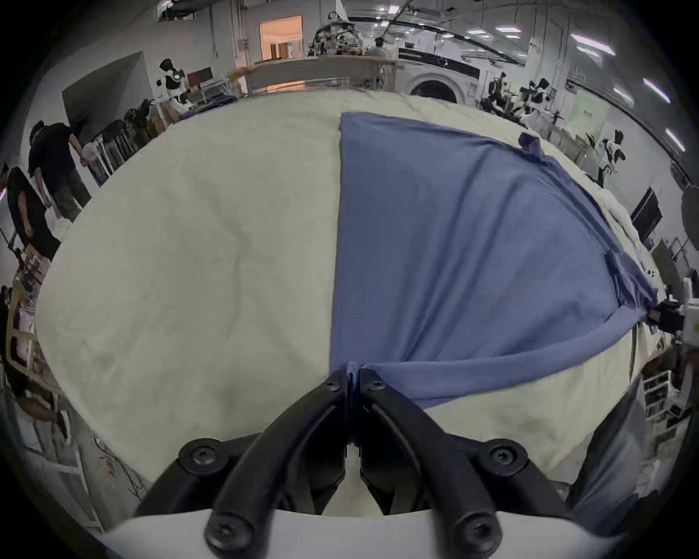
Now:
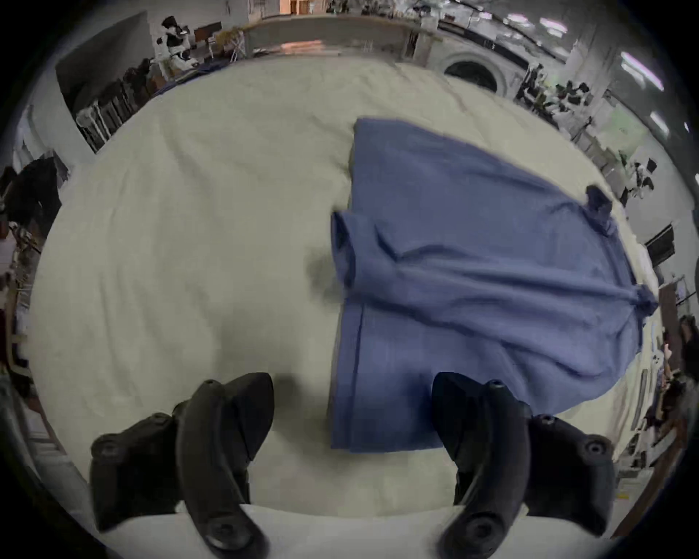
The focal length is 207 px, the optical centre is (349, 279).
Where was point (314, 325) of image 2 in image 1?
[321, 160]
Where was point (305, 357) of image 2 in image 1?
[317, 167]
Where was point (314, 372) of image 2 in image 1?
[322, 171]
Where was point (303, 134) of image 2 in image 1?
[309, 122]
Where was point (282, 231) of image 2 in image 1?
[305, 144]
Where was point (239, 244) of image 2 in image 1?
[284, 148]
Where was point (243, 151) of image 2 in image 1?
[278, 128]
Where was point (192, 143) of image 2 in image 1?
[242, 129]
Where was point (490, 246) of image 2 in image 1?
[411, 147]
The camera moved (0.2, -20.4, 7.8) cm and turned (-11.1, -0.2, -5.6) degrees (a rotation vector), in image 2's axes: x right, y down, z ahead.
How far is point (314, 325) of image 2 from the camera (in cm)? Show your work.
Same point in image 1: (321, 160)
Lens distortion: too large to triangulate
Estimated depth ≈ 10.6 cm
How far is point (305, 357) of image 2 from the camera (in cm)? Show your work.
Same point in image 1: (317, 167)
Lens distortion: too large to triangulate
Estimated depth ≈ 10.0 cm
